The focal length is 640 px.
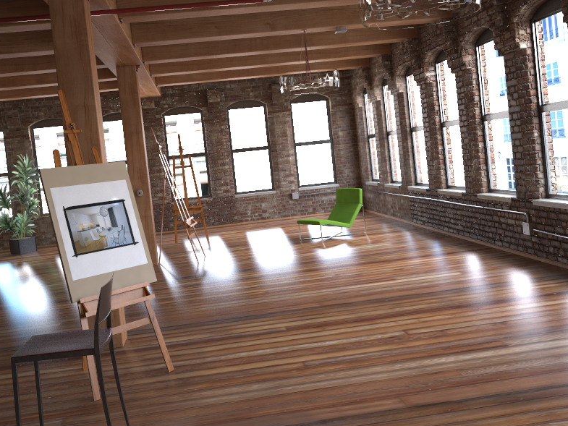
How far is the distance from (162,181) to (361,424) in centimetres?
1159

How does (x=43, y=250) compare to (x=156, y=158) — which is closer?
(x=43, y=250)

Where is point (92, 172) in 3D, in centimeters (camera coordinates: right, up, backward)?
(-141, 30, -468)

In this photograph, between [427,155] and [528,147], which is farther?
[427,155]

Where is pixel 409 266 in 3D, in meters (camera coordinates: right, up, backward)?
(1.50, -0.64, -7.76)

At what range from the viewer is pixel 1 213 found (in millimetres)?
14261

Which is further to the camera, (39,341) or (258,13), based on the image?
(258,13)

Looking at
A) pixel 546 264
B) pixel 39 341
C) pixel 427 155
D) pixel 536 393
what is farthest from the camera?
pixel 427 155

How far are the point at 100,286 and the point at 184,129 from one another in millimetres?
10529

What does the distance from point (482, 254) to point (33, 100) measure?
410 inches

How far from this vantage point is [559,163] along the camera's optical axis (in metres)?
6.99

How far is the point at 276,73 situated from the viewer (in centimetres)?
1277

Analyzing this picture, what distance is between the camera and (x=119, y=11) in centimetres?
606

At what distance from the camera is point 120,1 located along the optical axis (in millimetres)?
6671

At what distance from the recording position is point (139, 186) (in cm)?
972

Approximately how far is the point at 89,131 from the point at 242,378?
2.43 m

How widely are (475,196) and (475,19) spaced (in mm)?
2363

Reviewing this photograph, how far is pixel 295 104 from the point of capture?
589 inches

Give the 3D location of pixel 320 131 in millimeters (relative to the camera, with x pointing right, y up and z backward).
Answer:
(871, 1934, -15086)

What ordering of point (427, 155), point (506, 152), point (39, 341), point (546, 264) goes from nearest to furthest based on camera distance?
point (39, 341)
point (546, 264)
point (506, 152)
point (427, 155)

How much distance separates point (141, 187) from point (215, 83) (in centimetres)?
542

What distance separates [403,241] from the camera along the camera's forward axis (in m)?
9.72

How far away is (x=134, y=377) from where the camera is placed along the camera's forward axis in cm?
466
